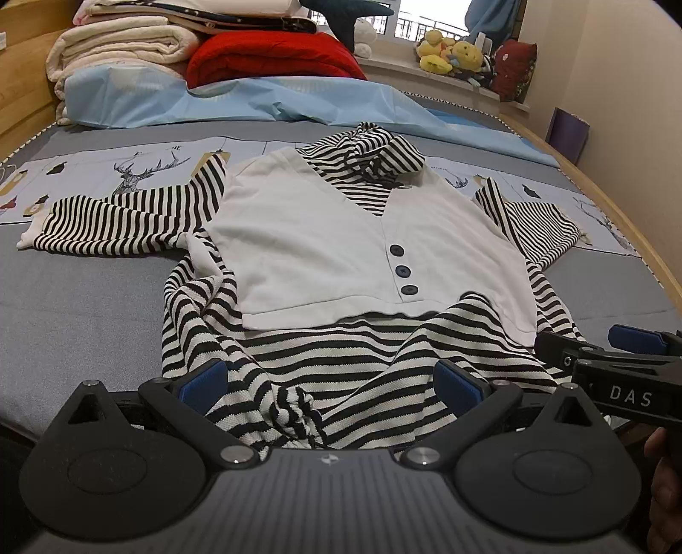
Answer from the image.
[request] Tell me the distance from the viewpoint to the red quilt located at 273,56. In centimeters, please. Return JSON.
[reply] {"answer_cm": 73.5}
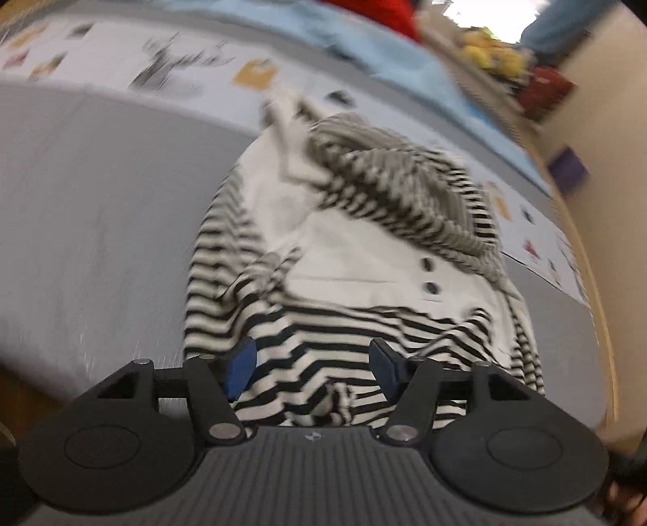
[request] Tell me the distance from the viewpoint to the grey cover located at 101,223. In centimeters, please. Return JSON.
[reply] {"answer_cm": 22.9}
